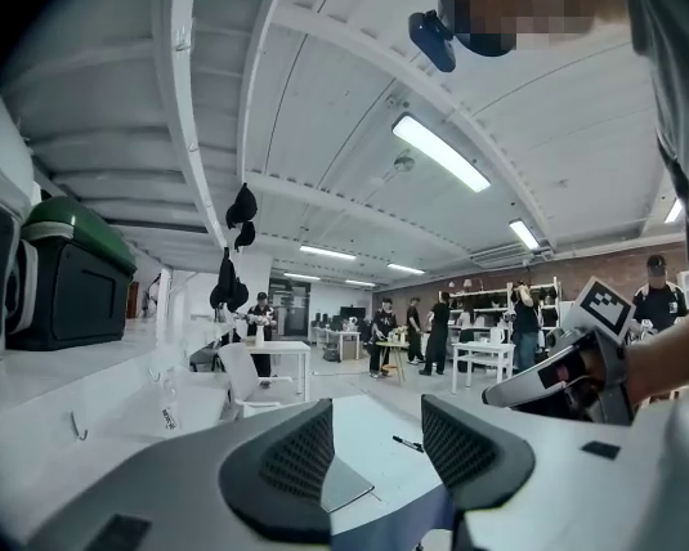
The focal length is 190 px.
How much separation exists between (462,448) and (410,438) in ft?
2.491

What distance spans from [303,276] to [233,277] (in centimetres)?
417.8

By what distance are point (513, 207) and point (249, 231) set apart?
3.392 m

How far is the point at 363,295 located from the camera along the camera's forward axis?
5313 mm

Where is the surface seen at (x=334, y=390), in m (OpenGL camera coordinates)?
(-0.198, -1.729, -2.638)

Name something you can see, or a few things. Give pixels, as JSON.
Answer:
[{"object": "notebook", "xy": [347, 484]}]

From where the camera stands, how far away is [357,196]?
2.805m

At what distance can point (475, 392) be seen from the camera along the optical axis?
7.272ft

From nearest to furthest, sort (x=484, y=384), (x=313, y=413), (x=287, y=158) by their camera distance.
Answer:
(x=313, y=413) < (x=287, y=158) < (x=484, y=384)

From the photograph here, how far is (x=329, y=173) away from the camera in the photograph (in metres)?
2.390

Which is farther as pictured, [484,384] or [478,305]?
[478,305]

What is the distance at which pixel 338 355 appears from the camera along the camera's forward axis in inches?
183.83

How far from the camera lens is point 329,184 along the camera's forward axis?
2612mm

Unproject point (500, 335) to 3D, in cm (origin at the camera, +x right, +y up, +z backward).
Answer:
(203.7, -75.3, -197.6)

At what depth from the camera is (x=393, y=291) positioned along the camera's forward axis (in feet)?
18.257

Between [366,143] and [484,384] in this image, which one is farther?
[484,384]

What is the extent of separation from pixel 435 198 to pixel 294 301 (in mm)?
4107

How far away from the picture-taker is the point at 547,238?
7.937ft
